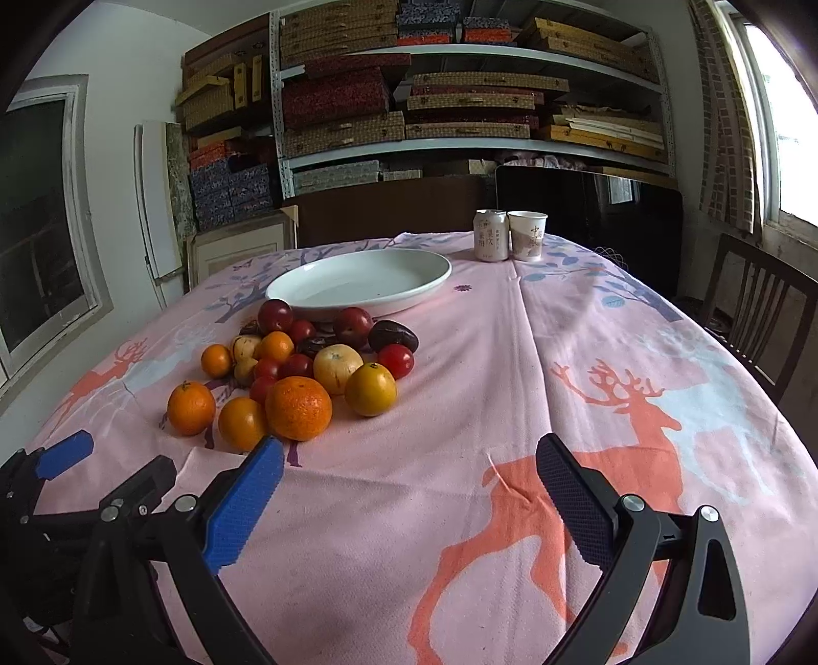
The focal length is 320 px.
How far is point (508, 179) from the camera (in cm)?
106.1
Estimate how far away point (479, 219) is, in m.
0.506
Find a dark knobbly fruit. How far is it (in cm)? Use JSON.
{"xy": [384, 333], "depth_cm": 27.0}
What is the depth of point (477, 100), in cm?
96.6
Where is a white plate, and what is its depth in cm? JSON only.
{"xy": [384, 282], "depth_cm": 46.0}
